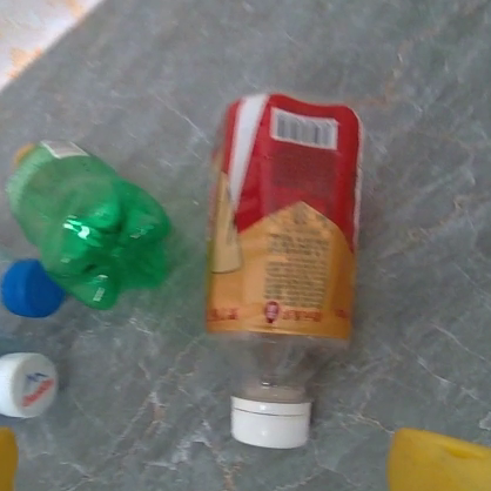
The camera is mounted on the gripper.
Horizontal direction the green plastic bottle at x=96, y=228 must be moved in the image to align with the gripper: right.
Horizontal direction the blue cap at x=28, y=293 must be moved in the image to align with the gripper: right.
